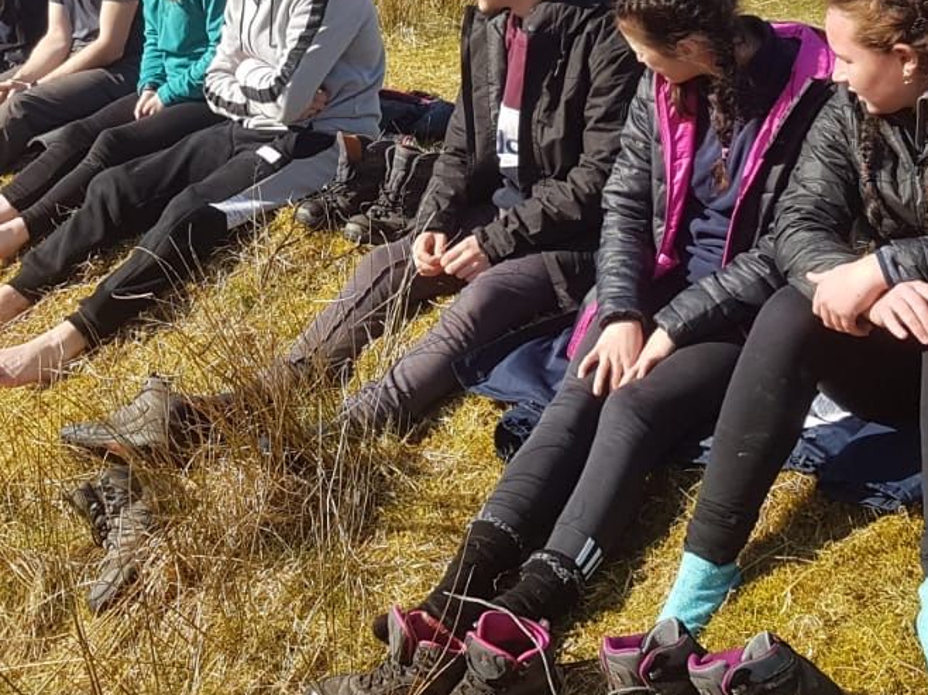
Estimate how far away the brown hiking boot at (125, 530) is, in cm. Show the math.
Edges: (114, 464), (115, 605)
Physical size ≈ 34.4 cm
Apparent size = √((115 − 114)² + (605 − 464)²) = 141 px
Focal length ≈ 1480 px
Distance from the camera = focal length × physical size ÷ apparent size = 1480 × 34.4 ÷ 141 = 361.1 cm
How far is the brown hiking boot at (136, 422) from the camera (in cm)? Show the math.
Edges: (64, 444), (170, 382)
Physical size ≈ 31.2 cm
Apparent size = √((170 − 64)² + (444 − 382)²) = 123 px
Distance from the camera = focal length × physical size ÷ apparent size = 1480 × 31.2 ÷ 123 = 375.4 cm
